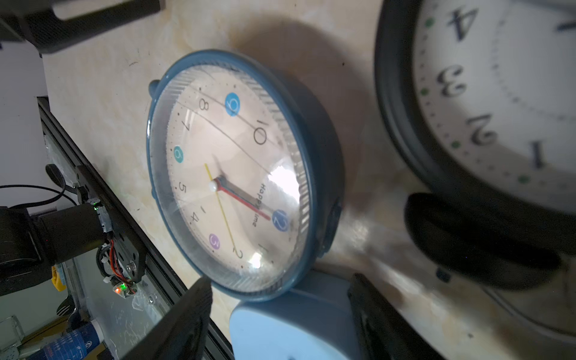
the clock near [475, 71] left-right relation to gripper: Right.
